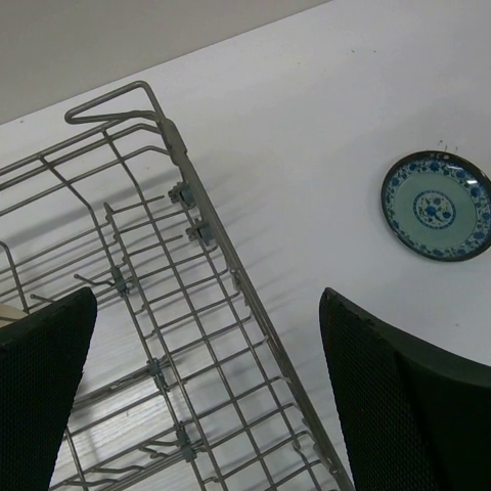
Operator: Does the plate at (440, 202) need to be pushed right or left to be horizontally centred in the photo?
A: right B: left
Robot: B
Operator: The rack at (192, 401) is the goal: which vertical direction on screen gets the plate at (440, 202) there?
A: down B: up
Robot: A
Operator: From the camera's view, to reach the plate at (440, 202), which way must the rack at (192, 401) travel horizontally?
A: right B: left
Robot: A
Operator: Is the plate at (440, 202) under 24 centimetres wide?
A: Yes B: No
Robot: A
